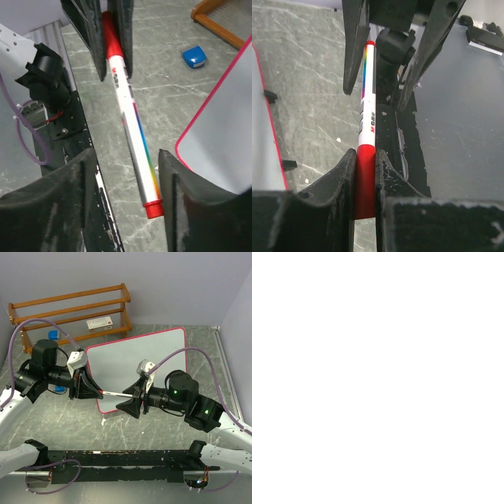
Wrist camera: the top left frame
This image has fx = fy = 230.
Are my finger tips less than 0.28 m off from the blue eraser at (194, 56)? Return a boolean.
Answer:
false
